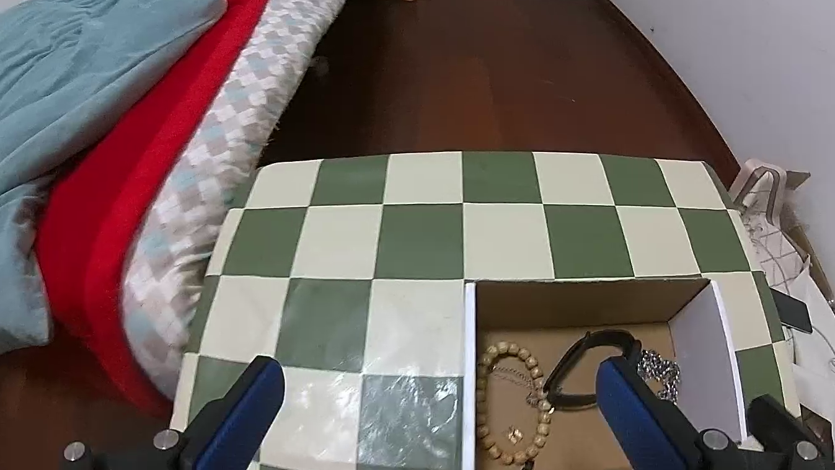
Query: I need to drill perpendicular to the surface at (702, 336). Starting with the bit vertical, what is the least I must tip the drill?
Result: 89°
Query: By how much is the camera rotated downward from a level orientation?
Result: 55°
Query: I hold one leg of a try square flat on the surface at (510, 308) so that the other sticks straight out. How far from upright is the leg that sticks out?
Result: 85°
